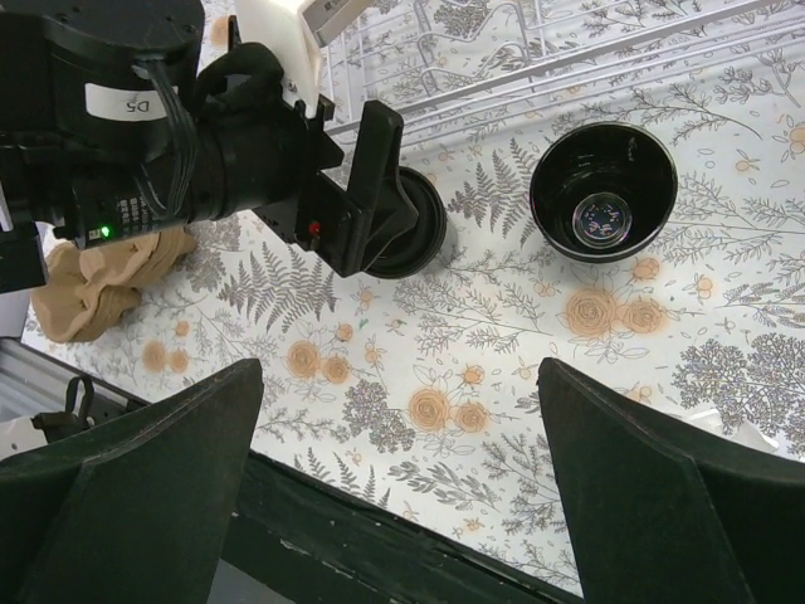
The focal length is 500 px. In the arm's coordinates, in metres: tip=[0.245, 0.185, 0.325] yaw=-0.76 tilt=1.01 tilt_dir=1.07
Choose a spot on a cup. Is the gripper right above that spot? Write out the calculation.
Cup: at (605, 181)
Going straight down, the gripper lands at: (537, 359)
Gap right in the picture ~ 0.062 m
Gap up in the picture ~ 0.134 m
Picture right, in the arm's axes = (cos(yaw), sin(yaw)) = (cos(-0.76), sin(-0.76)) = (0.725, -0.689)
Picture up, in the arm's axes = (-sin(yaw), cos(yaw)) = (0.689, 0.725)
Move = gap right * picture right + gap up * picture up = 0.062 * (0.725, -0.689) + 0.134 * (0.689, 0.725) = (0.137, 0.054) m
Goal = tip + move = (0.245, 0.185) + (0.137, 0.054) = (0.382, 0.239) m
Length of the move = sqrt(0.137**2 + 0.054**2) = 0.147 m
Lined up (within 0.02 m)? 0.147 >= 0.02, so no
